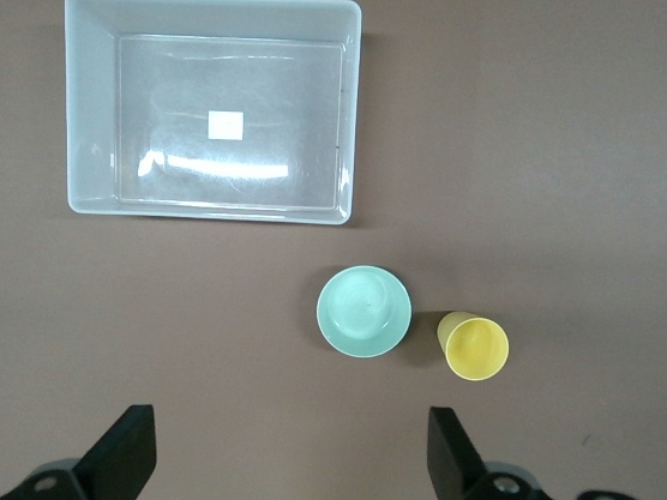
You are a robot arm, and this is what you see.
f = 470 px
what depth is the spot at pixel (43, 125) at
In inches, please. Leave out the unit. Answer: 23.7
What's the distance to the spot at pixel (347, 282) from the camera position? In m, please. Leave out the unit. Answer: 0.625
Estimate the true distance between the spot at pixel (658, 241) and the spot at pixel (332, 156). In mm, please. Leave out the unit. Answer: 453
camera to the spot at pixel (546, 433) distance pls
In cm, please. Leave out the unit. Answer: 65.7
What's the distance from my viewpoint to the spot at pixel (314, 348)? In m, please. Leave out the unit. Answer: 0.638
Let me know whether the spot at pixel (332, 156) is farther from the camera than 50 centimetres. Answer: yes
